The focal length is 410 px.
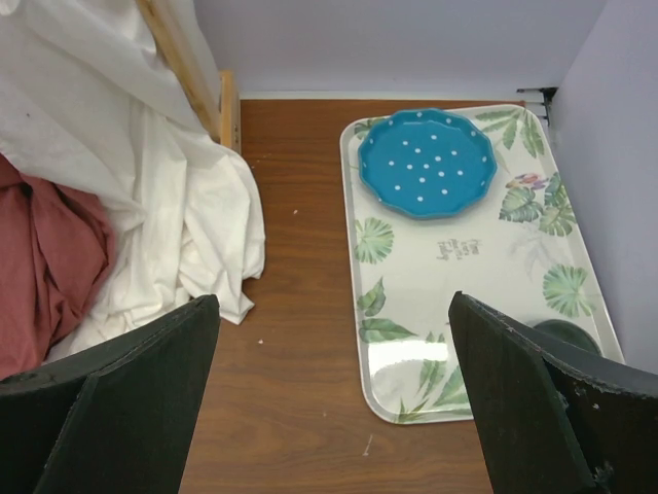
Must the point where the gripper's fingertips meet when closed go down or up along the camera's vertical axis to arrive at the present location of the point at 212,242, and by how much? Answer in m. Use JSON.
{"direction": "up", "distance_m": 0.033}

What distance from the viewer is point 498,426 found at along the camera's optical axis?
10.6 cm

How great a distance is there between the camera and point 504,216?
56.4 cm

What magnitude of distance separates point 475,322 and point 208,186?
0.505 m

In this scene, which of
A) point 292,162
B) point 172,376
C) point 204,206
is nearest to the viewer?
point 172,376

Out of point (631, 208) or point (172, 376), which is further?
point (631, 208)

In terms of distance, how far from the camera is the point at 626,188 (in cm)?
48.0

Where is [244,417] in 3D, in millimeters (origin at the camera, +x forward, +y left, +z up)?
(486, 112, -198)

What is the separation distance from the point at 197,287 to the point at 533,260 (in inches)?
17.40

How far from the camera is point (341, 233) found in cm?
57.9

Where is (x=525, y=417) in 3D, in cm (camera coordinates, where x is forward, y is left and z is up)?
(9.0, -4.3, -3.7)

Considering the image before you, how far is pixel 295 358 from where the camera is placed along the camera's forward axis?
0.511m

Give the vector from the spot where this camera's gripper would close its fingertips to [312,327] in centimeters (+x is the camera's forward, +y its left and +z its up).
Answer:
(37.6, 3.1, -7.8)

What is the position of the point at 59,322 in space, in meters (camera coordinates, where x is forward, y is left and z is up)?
(0.487, 0.339, -0.084)

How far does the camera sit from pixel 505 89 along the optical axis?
0.681m

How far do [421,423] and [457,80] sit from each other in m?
0.541

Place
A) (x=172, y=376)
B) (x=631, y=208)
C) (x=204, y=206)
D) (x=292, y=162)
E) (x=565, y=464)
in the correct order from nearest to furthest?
1. (x=565, y=464)
2. (x=172, y=376)
3. (x=631, y=208)
4. (x=204, y=206)
5. (x=292, y=162)

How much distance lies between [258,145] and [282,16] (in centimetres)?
19.2

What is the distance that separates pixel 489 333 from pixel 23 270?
527mm

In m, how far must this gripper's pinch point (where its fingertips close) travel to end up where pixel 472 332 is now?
0.050

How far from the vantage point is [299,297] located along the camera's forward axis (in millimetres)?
543

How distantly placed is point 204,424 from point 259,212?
0.943 feet

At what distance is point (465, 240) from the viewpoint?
1.813ft

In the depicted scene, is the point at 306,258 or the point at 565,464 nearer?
the point at 565,464

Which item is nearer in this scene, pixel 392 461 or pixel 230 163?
pixel 392 461

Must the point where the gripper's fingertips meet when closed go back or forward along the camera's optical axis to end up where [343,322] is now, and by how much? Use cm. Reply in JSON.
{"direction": "forward", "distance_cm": 37.6}

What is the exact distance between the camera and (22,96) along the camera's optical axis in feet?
1.240
